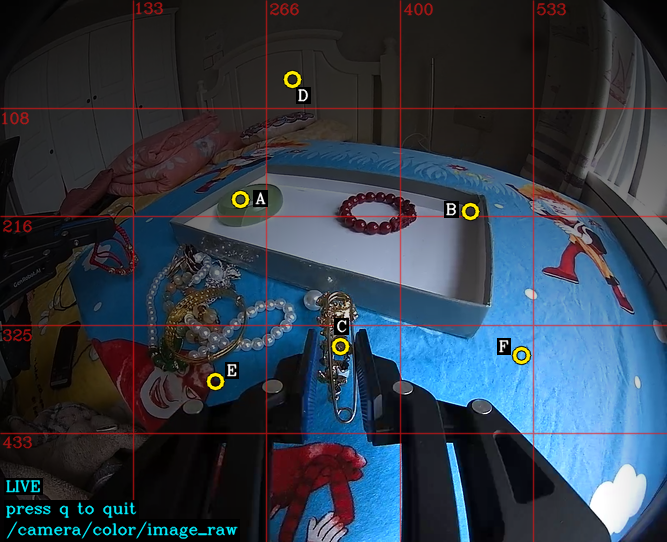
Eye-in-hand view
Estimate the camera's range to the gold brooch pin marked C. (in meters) Approximately 0.121 m.
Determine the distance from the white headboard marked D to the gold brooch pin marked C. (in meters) Approximately 1.499 m.
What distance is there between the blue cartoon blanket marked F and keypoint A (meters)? Approximately 0.327 m.
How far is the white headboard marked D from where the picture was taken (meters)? Approximately 1.099 m.
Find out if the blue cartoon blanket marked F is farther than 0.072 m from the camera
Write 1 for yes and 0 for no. 1
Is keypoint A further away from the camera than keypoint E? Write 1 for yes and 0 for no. 1
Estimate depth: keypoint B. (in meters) Approximately 0.246 m.
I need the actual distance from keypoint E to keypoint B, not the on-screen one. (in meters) Approximately 0.279 m.
